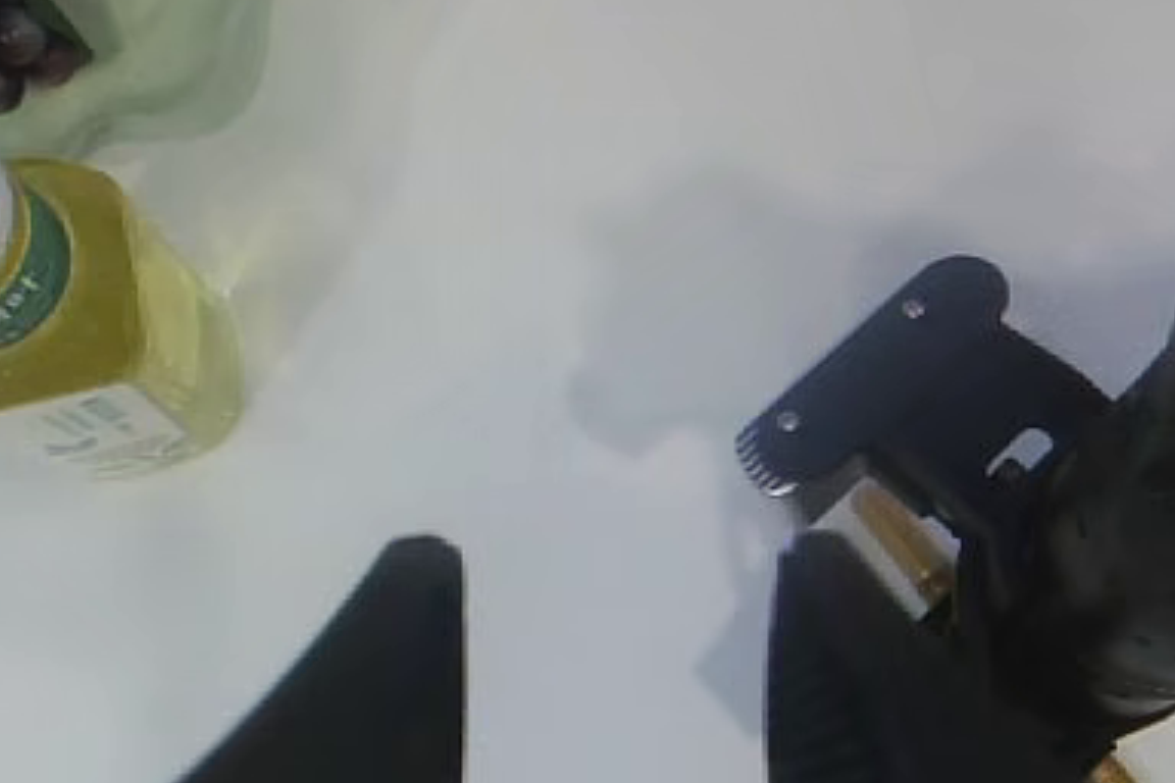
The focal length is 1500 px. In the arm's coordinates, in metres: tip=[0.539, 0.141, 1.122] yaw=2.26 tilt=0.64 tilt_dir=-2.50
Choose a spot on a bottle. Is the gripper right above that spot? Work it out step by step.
Bottle: at (26, 307)
Going straight down, the gripper lands at: (554, 651)
Offset right in the picture ≈ -0.118 m
Offset up in the picture ≈ 0.070 m
Picture right, in the arm's axes = (cos(yaw), sin(yaw)) = (cos(2.26), sin(2.26)) = (-0.636, 0.772)
Picture up, in the arm's axes = (-sin(yaw), cos(yaw)) = (-0.772, -0.636)
Move = offset right × picture right + offset up × picture up = -0.118 × (-0.636, 0.772) + 0.070 × (-0.772, -0.636) = (0.021, -0.136) m
Goal = tip + move = (0.539, 0.141) + (0.021, -0.136) = (0.560, 0.005) m
Length of the move = √(0.021² + (-0.136)²) = 0.138 m
Lined up (within 0.02 m)? 0.138 ≥ 0.02, so no
